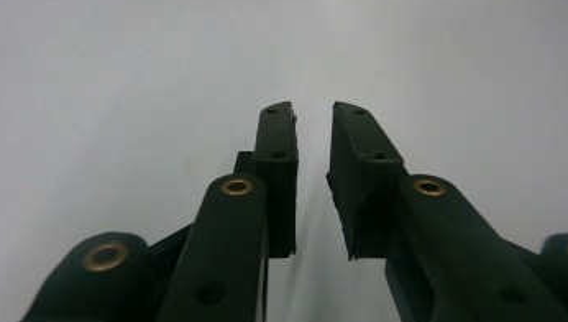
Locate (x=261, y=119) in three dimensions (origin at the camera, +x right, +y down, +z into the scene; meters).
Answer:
(-0.006, -0.012, 0.102)

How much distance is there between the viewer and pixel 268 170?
8.3 cm

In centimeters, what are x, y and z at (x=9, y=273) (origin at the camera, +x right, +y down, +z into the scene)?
(-8.6, 3.5, 11.3)

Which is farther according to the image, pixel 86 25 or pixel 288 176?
pixel 86 25

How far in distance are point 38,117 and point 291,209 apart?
0.115 metres

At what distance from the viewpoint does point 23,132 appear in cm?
13.6

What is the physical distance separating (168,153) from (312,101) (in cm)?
6.3

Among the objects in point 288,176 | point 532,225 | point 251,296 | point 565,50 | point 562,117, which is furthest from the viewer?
point 565,50

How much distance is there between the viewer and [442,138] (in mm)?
147

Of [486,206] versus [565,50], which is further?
[565,50]

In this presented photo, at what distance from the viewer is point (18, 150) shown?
0.133 m

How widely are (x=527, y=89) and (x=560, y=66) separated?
2.8cm

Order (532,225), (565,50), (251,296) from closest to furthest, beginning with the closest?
(251,296), (532,225), (565,50)

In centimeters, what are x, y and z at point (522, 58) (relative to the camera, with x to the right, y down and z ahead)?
(11.9, -5.1, 17.3)

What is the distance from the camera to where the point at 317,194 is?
0.132 meters

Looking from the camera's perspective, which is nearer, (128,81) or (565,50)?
(128,81)

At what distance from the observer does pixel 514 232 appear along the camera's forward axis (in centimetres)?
12.7

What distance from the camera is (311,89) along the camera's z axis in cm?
15.5

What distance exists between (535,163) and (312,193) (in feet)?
0.314

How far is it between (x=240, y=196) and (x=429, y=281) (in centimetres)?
4.0

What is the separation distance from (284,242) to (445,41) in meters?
0.142

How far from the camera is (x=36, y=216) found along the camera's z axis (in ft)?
0.400

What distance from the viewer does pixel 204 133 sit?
14.1 cm
